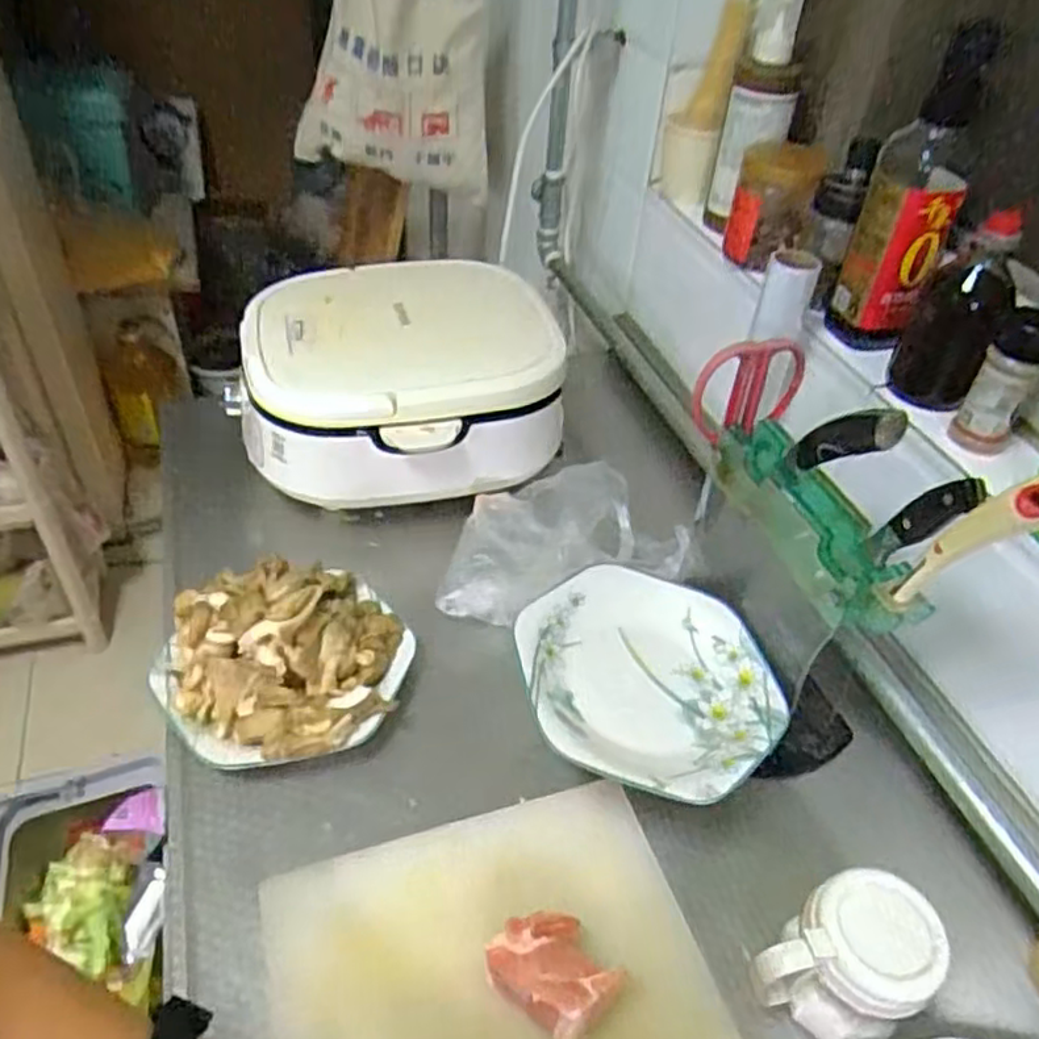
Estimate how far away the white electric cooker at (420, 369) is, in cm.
87.6
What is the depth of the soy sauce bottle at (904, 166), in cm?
66.3
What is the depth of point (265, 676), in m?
0.62
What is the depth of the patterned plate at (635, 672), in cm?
63.6
